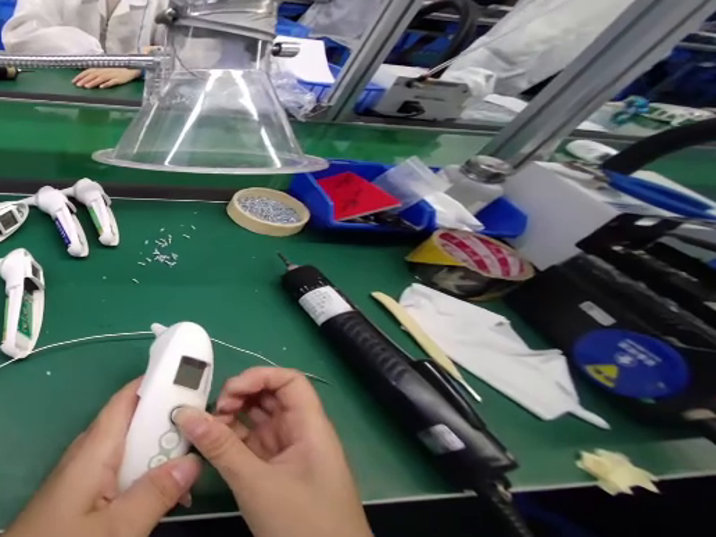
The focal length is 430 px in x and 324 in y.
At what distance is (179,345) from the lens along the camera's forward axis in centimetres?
24.1

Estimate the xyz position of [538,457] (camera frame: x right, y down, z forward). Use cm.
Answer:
(10.7, 17.5, 45.8)

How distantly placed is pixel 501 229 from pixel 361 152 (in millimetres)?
568

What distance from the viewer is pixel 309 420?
25.3cm

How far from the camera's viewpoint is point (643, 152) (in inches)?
26.02

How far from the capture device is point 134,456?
0.214 meters

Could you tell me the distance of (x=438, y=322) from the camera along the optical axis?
19.10 inches

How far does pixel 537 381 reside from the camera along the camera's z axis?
47.3 cm

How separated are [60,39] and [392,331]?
0.919 metres

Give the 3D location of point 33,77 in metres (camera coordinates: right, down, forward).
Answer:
(-0.531, -0.465, 0.606)

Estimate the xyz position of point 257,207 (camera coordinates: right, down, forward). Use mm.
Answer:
(-95, -87, 511)

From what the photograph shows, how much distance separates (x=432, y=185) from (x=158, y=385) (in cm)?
44.5

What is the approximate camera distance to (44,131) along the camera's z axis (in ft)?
2.429

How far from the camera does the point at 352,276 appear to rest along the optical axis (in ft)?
1.605

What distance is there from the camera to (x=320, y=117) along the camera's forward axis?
2.877 feet
